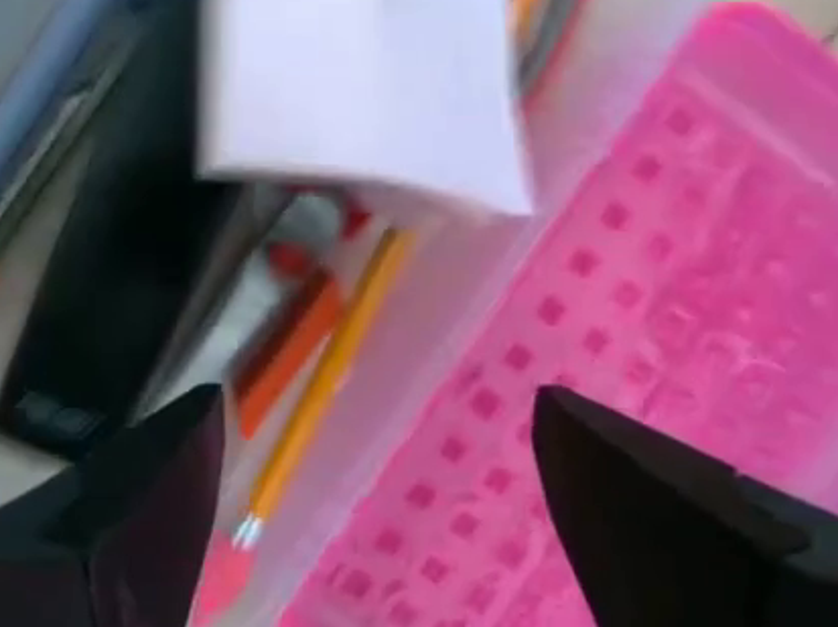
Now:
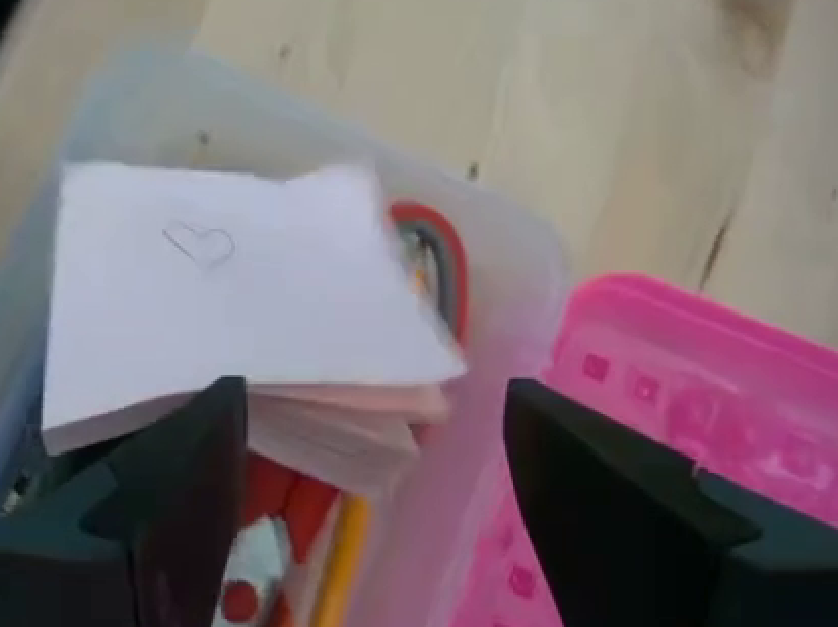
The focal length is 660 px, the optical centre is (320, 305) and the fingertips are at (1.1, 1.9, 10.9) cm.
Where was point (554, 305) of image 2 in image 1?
[675, 31]
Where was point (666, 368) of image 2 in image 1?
[753, 138]
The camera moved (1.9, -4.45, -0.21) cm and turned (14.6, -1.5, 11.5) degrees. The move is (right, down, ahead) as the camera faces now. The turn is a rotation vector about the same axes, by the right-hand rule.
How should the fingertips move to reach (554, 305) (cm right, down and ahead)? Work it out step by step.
Same point in image 1: (675, 31)
Lens distortion: small
Corrected for the turn = (675, 31) rotated by (-14.6, 1.5, -11.5) degrees = (626, 149)
Disparity in y = 149 - 305 = -156 px
Pixels from centre = 149 - 305 = -156 px
Depth = (focal length · move down - pixels from centre · move ahead) / disparity = (660 · (-4.45) - (-156) · (-0.21)) / (-156) = (-2937 - 32.76) / (-156) = -2969.76 / (-156) = 19.0 cm
Right of the camera = (x - centre x) · depth / focal length = (554 - 320) · 19.0 / 660 = 6.7 cm
Down from the camera = (y - centre y) · depth / focal length = (305 - 305) · 19.0 / 660 = 0.0 cm
From the fingertips = (right, down, depth) - fingertips = (6.7, 0.0, 19.0) - (1.1, 1.9, 10.9) = (5.6, -1.9, 8.1) cm
Would the fingertips close on that exact spot? no
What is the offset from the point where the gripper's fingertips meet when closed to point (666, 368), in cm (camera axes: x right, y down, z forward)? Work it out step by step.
Same point in image 1: (753, 138)
Lens distortion: small
Corrected for the turn = (753, 138) rotated by (-14.6, 1.5, -11.5) degrees = (733, 226)
Disparity in y = 226 - 368 = -142 px
Pixels from centre = 226 - 305 = -79 px
Depth = (focal length · move down - pixels from centre · move ahead) / disparity = (660 · (-4.45) - (-79) · (-0.21)) / (-142) = (-2937 - 16.59) / (-142) = -2953.59 / (-142) = 20.8 cm
Right of the camera = (x - centre x) · depth / focal length = (666 - 320) · 20.8 / 660 = 10.9 cm
Down from the camera = (y - centre y) · depth / focal length = (368 - 305) · 20.8 / 660 = 2.0 cm
From the fingertips = (right, down, depth) - fingertips = (10.9, 2.0, 20.8) - (1.1, 1.9, 10.9) = (9.8, 0.1, 9.9) cm
Would the fingertips close on that exact spot? no
